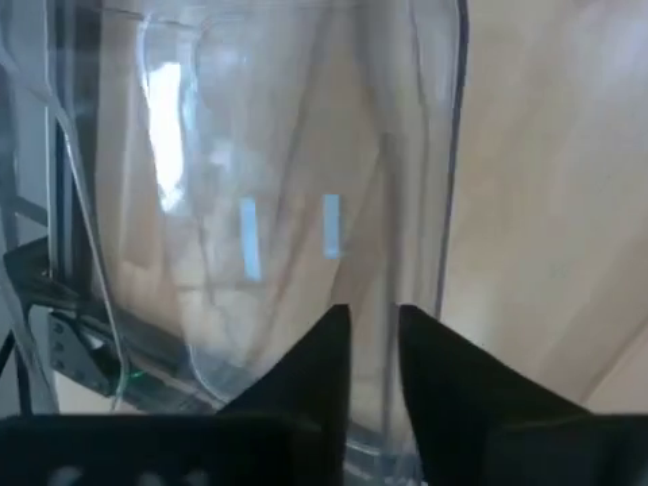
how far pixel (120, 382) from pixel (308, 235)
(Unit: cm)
~22.8 centimetres

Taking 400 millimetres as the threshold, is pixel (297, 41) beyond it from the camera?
Nope

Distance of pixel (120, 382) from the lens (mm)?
I'd say 378 millimetres.

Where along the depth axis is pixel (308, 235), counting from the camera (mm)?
283 millimetres.

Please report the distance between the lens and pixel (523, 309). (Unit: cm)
It's roughly 26.7 centimetres from the lens.

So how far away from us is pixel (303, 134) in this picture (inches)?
10.1 inches from the camera.

